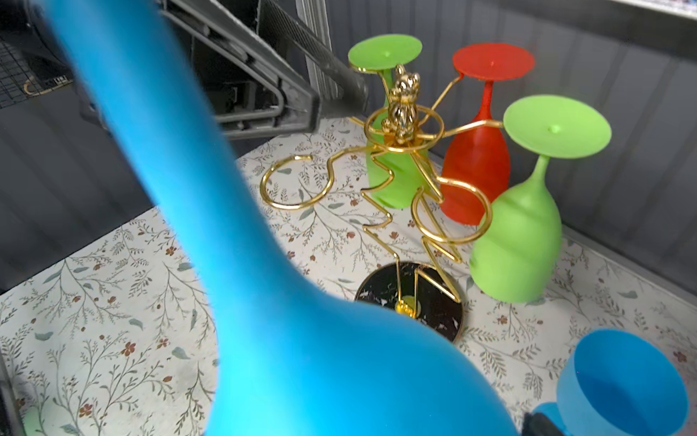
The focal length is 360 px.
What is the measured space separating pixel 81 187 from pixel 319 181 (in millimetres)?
413

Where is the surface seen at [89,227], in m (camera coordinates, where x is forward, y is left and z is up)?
(0.728, 0.477, -0.019)

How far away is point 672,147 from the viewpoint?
1.376 feet

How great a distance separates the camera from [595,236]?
1.864 ft

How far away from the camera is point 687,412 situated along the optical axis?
0.240m

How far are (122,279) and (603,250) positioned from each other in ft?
2.534

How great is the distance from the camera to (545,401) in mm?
407

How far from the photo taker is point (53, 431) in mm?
471

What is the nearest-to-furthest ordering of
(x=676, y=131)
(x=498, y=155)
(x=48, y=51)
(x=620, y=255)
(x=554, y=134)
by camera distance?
1. (x=48, y=51)
2. (x=554, y=134)
3. (x=498, y=155)
4. (x=676, y=131)
5. (x=620, y=255)

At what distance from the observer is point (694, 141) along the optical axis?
1.308 feet

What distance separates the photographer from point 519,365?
438 millimetres

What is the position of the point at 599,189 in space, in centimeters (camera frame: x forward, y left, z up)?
(52.2, -39.3, 4.2)

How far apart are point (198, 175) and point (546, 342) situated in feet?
1.725

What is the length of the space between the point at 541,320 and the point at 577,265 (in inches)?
4.70

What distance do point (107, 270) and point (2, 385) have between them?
0.598ft

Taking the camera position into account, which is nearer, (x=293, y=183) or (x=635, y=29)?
(x=635, y=29)

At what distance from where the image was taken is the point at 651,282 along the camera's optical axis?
48.6cm

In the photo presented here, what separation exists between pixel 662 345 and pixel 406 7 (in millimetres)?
626

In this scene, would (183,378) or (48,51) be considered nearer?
(48,51)

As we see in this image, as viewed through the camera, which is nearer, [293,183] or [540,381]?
[540,381]

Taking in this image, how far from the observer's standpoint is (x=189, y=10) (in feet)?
0.469

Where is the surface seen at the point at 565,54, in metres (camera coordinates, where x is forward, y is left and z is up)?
(0.468, -0.298, 0.209)

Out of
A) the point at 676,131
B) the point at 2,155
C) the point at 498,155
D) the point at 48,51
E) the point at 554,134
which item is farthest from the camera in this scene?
the point at 2,155
